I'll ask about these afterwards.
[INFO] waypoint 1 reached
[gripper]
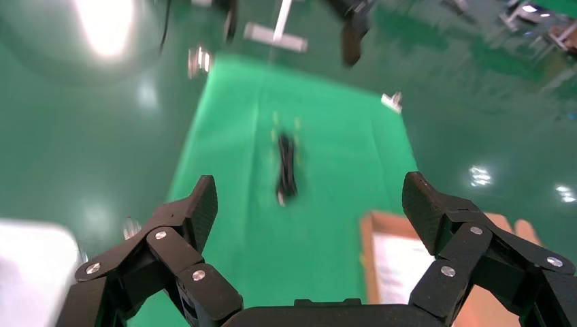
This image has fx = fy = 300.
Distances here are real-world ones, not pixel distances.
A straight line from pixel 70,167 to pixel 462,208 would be 0.51 metres long.
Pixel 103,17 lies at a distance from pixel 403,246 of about 0.75 metres.
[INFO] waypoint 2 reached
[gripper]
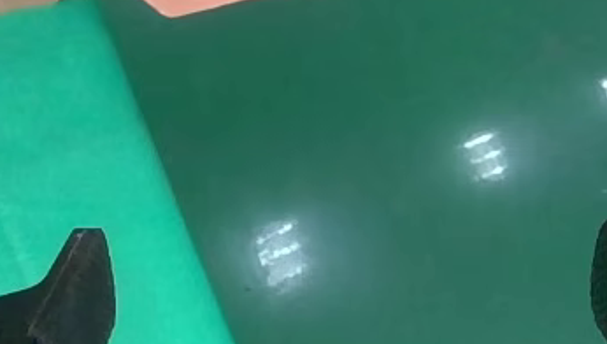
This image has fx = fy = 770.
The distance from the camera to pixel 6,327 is 0.11 metres.
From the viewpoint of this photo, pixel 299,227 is 0.53 metres away.
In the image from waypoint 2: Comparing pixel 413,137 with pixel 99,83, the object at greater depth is pixel 413,137.
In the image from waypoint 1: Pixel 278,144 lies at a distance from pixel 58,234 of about 0.38 metres.
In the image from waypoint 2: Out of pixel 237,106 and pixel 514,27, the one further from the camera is pixel 514,27.
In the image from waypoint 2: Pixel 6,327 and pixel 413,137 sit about 0.50 metres from each other.
